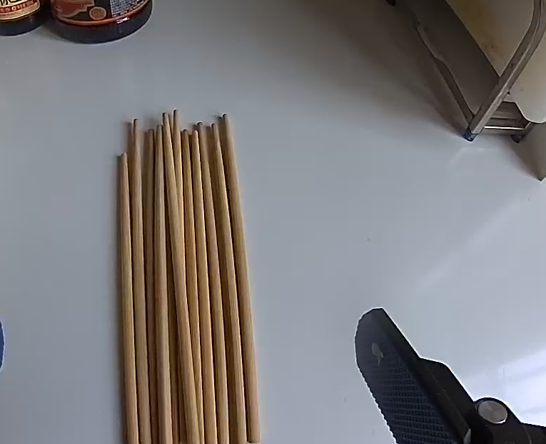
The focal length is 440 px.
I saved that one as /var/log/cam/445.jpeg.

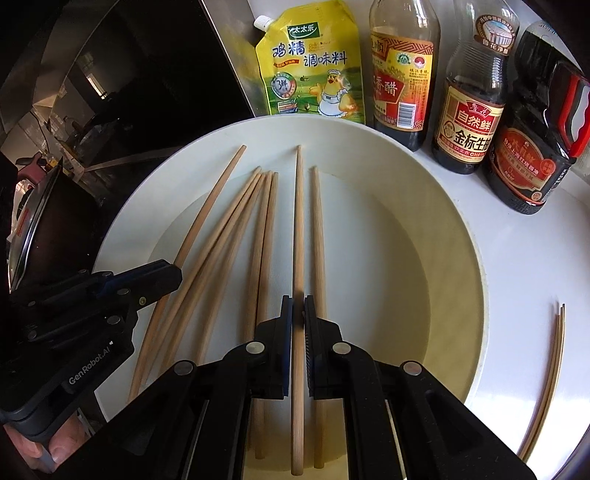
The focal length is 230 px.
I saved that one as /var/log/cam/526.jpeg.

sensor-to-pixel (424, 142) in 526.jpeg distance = 8.8 inches
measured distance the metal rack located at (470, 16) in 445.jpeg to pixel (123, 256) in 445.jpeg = 14.6 inches
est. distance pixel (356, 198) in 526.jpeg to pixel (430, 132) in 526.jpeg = 6.2 inches
